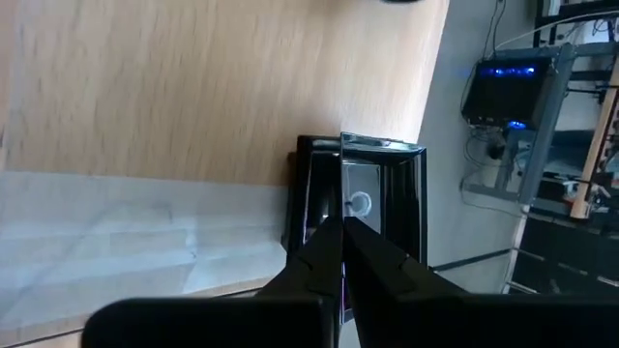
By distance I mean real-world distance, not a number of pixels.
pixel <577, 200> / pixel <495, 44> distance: 1.4 m
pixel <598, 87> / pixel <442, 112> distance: 1.4 m
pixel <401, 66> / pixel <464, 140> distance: 2.7 m
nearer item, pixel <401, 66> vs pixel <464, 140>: pixel <401, 66>
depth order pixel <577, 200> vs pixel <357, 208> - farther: pixel <577, 200>
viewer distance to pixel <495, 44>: 2.6 m
